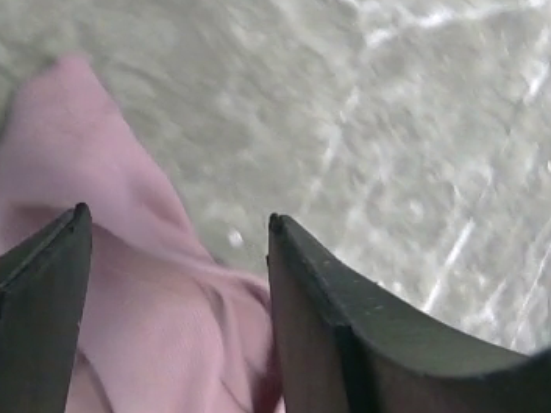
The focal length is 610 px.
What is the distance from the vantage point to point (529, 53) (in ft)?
1.245

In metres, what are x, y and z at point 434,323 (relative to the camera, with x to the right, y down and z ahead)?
(0.022, 0.016, 0.089)

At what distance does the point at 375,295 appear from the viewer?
0.098 m

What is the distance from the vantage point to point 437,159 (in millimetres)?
347

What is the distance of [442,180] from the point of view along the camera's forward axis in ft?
1.162

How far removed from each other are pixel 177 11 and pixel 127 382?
0.496 feet

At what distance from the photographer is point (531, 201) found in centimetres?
41.8

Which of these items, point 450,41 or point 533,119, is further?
point 533,119

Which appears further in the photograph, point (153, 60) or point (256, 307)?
point (256, 307)

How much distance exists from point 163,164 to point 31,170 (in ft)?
0.181

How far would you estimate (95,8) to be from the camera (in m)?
0.206

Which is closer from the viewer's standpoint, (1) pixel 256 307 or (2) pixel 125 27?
(2) pixel 125 27

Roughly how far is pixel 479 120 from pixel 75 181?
247 mm

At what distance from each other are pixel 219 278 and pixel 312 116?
8.5 cm

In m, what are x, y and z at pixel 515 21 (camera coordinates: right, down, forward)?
(0.139, -0.108, 0.363)

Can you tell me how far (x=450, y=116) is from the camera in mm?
345

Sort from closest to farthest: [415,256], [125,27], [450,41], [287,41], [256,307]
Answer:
[125,27] < [287,41] < [256,307] < [450,41] < [415,256]

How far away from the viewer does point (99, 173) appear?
0.698ft

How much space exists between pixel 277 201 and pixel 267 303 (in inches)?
1.83

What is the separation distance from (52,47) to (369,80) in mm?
158

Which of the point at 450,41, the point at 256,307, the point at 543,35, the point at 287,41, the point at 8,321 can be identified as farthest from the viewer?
the point at 543,35

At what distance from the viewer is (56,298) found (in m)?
0.114

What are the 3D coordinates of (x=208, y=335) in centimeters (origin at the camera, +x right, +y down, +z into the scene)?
(-3.0, 5.6, 27.0)
